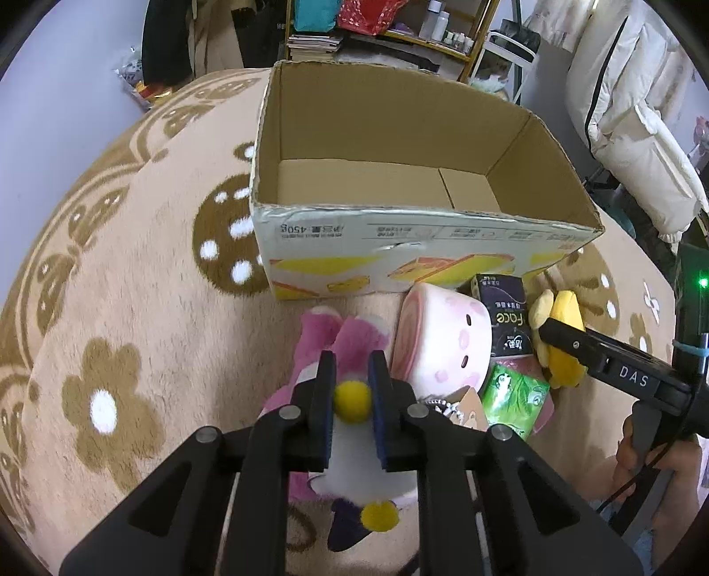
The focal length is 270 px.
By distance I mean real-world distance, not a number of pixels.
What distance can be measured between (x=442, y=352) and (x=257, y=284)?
0.450 feet

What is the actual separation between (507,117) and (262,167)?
0.24 m

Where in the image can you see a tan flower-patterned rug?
(111,310)

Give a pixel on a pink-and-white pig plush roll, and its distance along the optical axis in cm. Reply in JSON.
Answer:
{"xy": [443, 341], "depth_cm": 14.8}

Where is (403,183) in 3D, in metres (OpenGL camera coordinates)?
(0.052, 0.104, -0.250)

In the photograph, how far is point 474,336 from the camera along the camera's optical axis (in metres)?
0.15

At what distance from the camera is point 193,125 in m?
0.26

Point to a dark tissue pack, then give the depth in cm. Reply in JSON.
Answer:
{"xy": [503, 321], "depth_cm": 17.5}

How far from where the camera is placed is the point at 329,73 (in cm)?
15.5

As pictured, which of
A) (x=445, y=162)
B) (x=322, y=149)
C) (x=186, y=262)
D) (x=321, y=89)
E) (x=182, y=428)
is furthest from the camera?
(x=445, y=162)

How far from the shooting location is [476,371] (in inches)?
5.82

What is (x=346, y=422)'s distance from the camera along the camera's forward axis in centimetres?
8.9

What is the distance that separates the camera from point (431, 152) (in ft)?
0.81

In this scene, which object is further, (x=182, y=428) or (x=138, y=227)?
(x=138, y=227)

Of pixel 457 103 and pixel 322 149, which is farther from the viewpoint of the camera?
pixel 322 149

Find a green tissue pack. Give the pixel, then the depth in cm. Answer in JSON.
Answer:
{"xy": [514, 394], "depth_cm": 15.4}

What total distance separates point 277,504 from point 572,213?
267 mm

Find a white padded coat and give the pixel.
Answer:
(629, 132)

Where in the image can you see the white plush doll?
(354, 456)

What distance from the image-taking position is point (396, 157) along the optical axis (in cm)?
25.2

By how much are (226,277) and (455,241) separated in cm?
16.2

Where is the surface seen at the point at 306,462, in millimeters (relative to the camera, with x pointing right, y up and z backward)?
(-11, -44, -59)

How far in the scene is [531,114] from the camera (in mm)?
185
